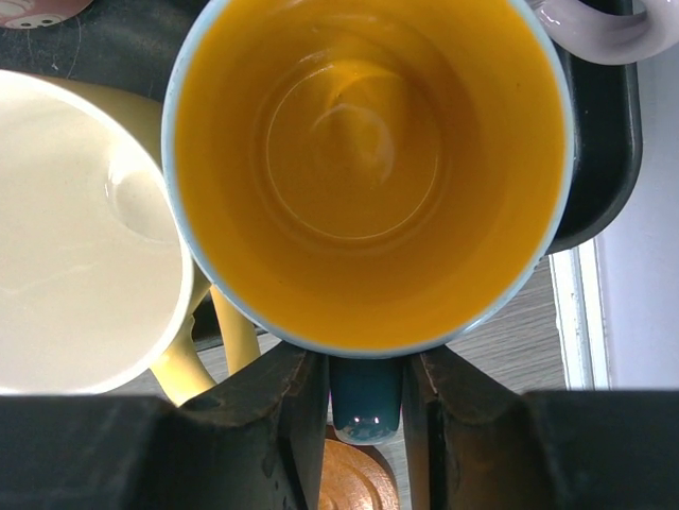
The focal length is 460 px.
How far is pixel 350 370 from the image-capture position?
11.4 centimetres

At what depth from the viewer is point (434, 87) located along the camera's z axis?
0.123 m

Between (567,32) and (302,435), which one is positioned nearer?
(302,435)

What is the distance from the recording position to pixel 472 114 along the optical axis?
0.115m

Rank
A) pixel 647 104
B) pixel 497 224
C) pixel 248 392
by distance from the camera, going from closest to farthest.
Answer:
pixel 248 392 → pixel 497 224 → pixel 647 104

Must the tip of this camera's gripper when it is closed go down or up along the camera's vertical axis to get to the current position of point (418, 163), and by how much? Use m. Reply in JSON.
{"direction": "up", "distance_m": 0.047}

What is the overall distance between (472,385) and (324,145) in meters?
0.082

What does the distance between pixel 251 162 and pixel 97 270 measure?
8.6 cm

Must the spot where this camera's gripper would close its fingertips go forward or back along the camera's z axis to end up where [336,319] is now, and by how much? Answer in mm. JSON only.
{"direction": "back", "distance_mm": 45}

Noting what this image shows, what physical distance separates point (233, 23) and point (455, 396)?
0.079 m

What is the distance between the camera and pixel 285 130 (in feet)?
0.431

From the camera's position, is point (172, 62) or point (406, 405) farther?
point (172, 62)

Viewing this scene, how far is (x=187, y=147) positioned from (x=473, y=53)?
6.5cm

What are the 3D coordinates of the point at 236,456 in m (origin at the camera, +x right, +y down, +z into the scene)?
(-0.011, 0.022, 0.051)

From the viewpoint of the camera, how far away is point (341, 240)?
0.451 feet

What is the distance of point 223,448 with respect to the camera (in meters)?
0.049

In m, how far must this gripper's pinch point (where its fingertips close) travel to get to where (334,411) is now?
0.039

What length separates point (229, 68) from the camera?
0.321ft

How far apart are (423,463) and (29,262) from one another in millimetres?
136

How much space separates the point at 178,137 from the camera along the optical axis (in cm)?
8.7

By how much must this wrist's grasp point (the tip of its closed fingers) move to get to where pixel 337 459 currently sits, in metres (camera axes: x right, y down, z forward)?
(-0.009, 0.090, 0.096)

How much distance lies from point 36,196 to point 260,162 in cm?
8.7

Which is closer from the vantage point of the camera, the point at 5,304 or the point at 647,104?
the point at 5,304

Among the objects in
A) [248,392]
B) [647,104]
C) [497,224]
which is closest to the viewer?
[248,392]

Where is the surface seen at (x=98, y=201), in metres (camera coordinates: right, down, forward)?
(-0.099, -0.022, 0.196)

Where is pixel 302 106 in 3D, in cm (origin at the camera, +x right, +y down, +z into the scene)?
(-1.0, -4.2, 13.0)

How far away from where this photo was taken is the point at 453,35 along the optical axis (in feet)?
0.335
